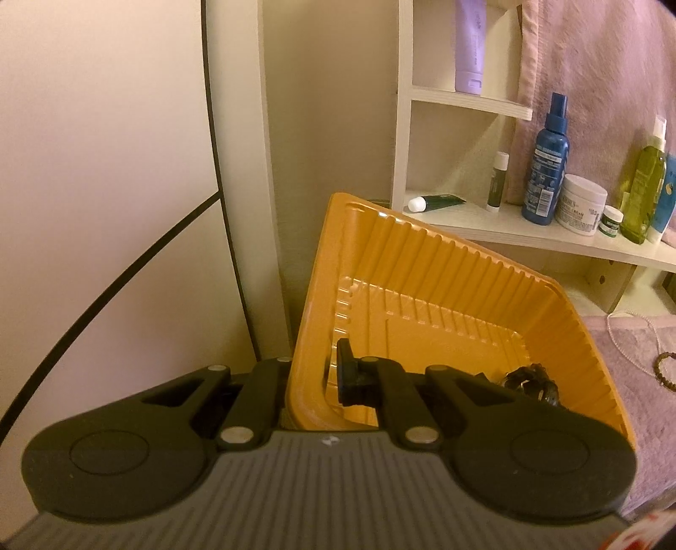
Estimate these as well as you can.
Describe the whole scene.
A dark gripper is in the foreground, with a ribbed orange-yellow plastic bin tilted just beyond it and a dark object inside the bin. To the right, a pale shelf unit holds bottles, tubes and jars, with pinkish cloth behind and below it. On the left is a large pale panel crossed by dark curved lines.
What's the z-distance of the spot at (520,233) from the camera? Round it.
about 0.31 m
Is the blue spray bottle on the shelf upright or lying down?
The blue bottle is standing upright.
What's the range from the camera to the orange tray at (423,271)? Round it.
about 0.29 m
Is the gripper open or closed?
The gripper looks open, with its two sides spread apart.
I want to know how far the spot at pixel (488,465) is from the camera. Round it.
about 0.05 m
